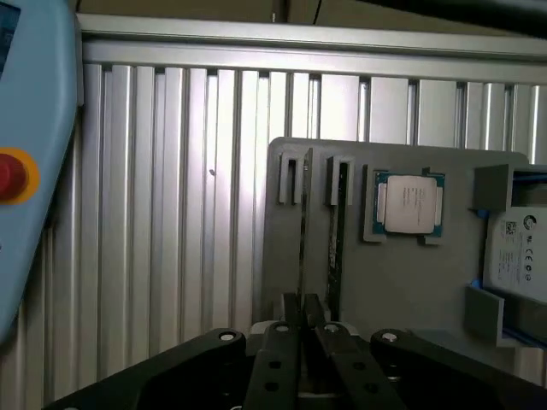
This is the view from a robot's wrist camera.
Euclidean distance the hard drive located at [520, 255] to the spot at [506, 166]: 6.1 centimetres.
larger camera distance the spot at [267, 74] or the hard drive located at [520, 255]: The spot at [267, 74].
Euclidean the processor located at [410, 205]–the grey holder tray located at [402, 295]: 7.2 centimetres.
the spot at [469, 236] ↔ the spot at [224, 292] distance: 19.9 centimetres.
